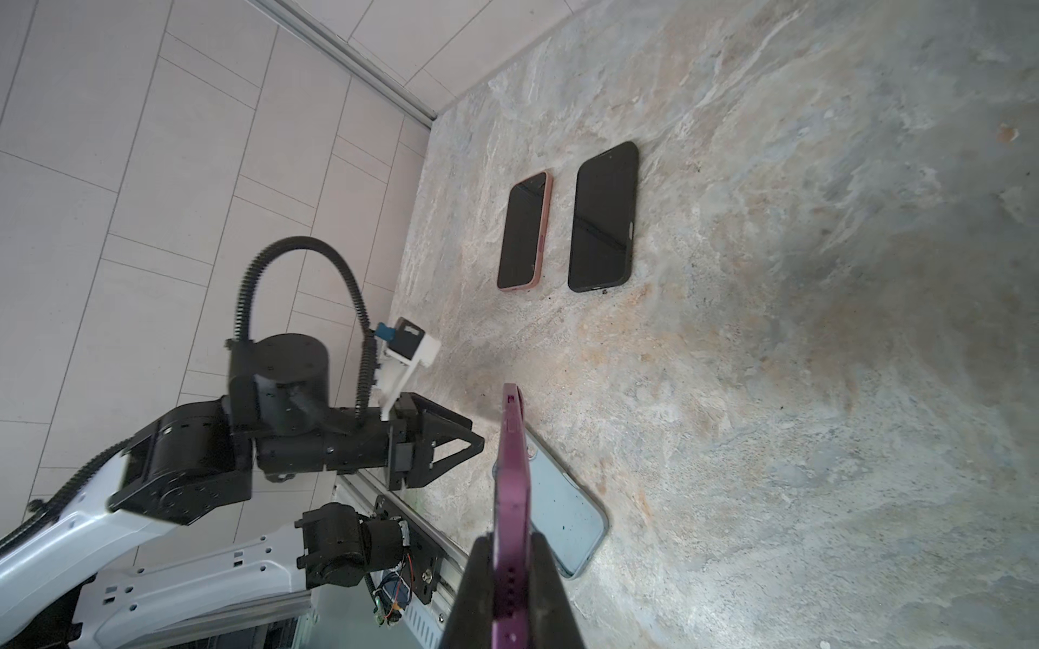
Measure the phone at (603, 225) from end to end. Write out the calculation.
Real span ≈ 15.2 cm
Edge pixels: (598, 288), (610, 149)
Apparent span = √((610 - 598)² + (288 - 149)²) = 140 px
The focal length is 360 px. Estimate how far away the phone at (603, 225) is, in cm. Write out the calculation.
Distance from the camera = focal length · real span / apparent span = 360 · 15.2 / 140 = 39.1 cm
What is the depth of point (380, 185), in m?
0.802
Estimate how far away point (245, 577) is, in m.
0.393
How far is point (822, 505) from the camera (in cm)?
23.4
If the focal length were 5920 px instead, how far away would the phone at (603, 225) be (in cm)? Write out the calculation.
Distance from the camera = focal length · real span / apparent span = 5920 · 15.2 / 140 = 642.7 cm
